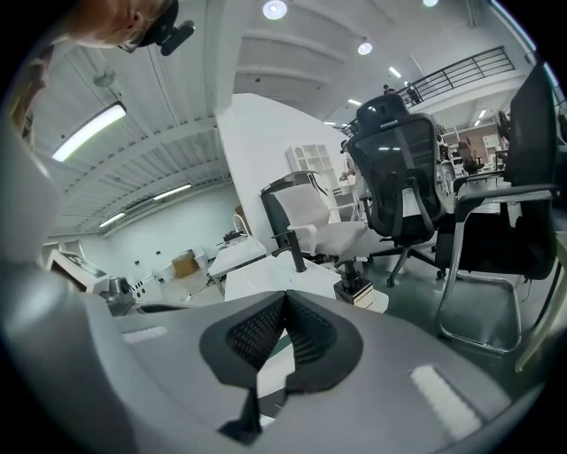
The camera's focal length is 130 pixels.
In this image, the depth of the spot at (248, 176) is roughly 169 cm.
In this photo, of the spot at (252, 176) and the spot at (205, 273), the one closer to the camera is the spot at (252, 176).
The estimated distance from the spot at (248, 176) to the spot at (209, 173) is 288 cm.
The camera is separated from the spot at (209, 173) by 368 cm.
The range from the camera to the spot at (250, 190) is 170 cm.
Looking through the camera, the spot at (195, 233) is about 408 cm away.
